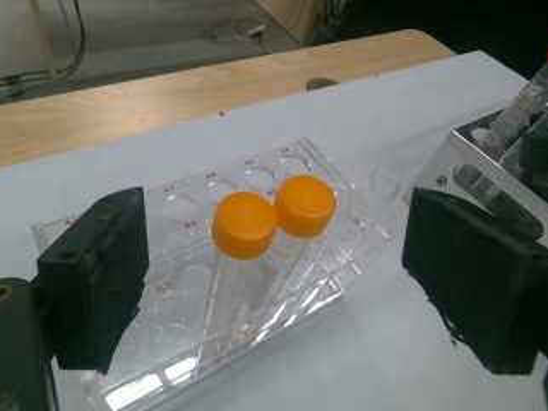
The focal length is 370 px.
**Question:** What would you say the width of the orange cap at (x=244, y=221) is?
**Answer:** 19mm wide.

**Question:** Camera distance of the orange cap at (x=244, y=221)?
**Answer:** Its depth is about 119mm.

